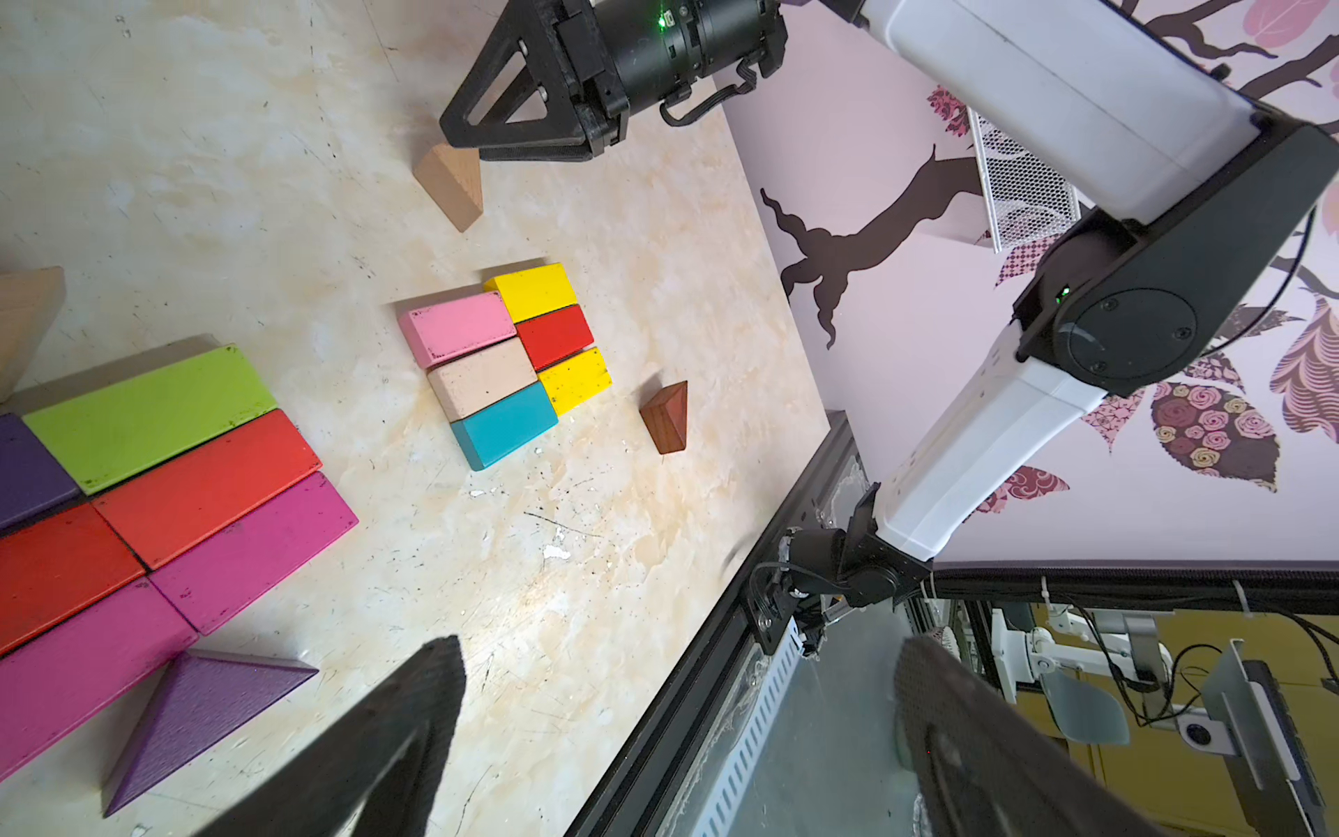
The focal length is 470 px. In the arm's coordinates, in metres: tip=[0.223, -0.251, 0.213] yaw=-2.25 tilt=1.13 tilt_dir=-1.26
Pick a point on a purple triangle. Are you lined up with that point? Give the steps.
Purple triangle: pixel (216, 690)
Going straight down, the gripper lands at: (348, 632)
Offset right in the picture ≈ -0.046 m
Offset up in the picture ≈ -0.015 m
Picture right, in the arm's axes = (cos(yaw), sin(yaw)) = (cos(-2.25), sin(-2.25)) = (-0.628, -0.778)
Picture up, in the arm's axes = (-sin(yaw), cos(yaw)) = (0.778, -0.628)
Move = offset right · picture right + offset up · picture up = -0.046 · (-0.628, -0.778) + (-0.015) · (0.778, -0.628) = (0.017, 0.045) m
Goal = tip + move = (0.223, -0.251) + (0.017, 0.045) = (0.240, -0.206) m
Length of the move = √(0.017² + 0.045²) = 0.048 m
Lined up (within 0.02 m)? 0.048 ≥ 0.02, so no
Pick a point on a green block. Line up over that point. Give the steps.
Green block: pixel (123, 428)
Going straight down, the gripper lands at: (348, 632)
Offset right in the picture ≈ -0.091 m
Offset up in the picture ≈ 0.065 m
Picture right, in the arm's axes = (cos(yaw), sin(yaw)) = (cos(-2.25), sin(-2.25)) = (-0.628, -0.778)
Picture up, in the arm's axes = (-sin(yaw), cos(yaw)) = (0.778, -0.628)
Move = offset right · picture right + offset up · picture up = -0.091 · (-0.628, -0.778) + 0.065 · (0.778, -0.628) = (0.108, 0.030) m
Goal = tip + move = (0.223, -0.251) + (0.108, 0.030) = (0.331, -0.221) m
Length of the move = √(0.108² + 0.030²) = 0.112 m
Lined up before moving (within 0.02 m)? 0.112 ≥ 0.02, so no
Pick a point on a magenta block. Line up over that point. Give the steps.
Magenta block: pixel (225, 570)
Going straight down, the gripper lands at: (348, 632)
Offset right in the picture ≈ -0.052 m
Offset up in the picture ≈ 0.021 m
Picture right, in the arm's axes = (cos(yaw), sin(yaw)) = (cos(-2.25), sin(-2.25)) = (-0.628, -0.778)
Picture up, in the arm's axes = (-sin(yaw), cos(yaw)) = (0.778, -0.628)
Move = offset right · picture right + offset up · picture up = -0.052 · (-0.628, -0.778) + 0.021 · (0.778, -0.628) = (0.049, 0.027) m
Goal = tip + move = (0.223, -0.251) + (0.049, 0.027) = (0.272, -0.224) m
Length of the move = √(0.049² + 0.027²) = 0.056 m
Lined up before moving (within 0.02 m)? 0.056 ≥ 0.02, so no
